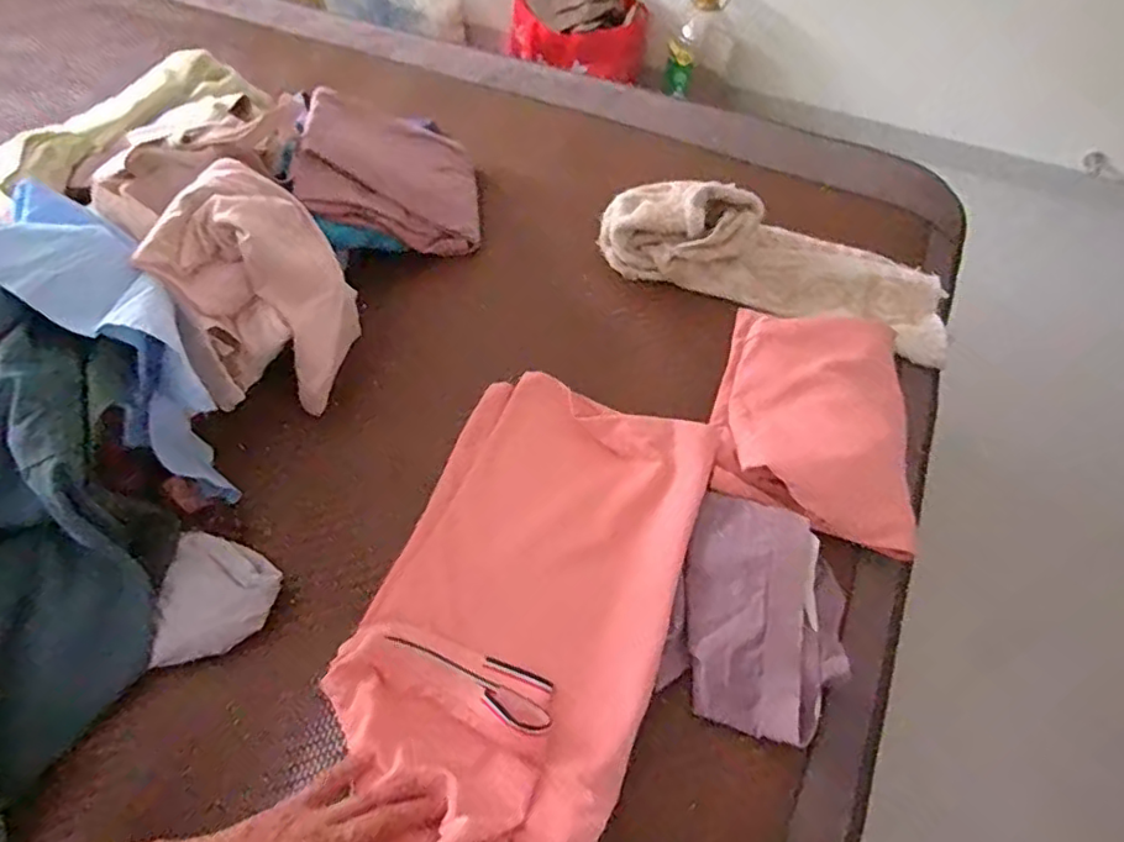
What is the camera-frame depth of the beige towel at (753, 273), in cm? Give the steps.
Edges: (601, 220), (945, 324)
Physical span parallel to the image plane ~ 40.2 cm
Span in pixels = sqrt((945 - 601)**2 + (324 - 220)**2) = 359 px
Focal length ~ 690 px
Depth = focal length * physical span / span in pixels = 690 * 40.2 / 359 = 77.3 cm
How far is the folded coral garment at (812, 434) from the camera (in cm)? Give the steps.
Edges: (837, 316), (837, 538)
Physical span parallel to the image plane ~ 21.1 cm
Span in pixels = 538 - 316 = 222 px
Depth = focal length * physical span / span in pixels = 690 * 21.1 / 222 = 65.6 cm
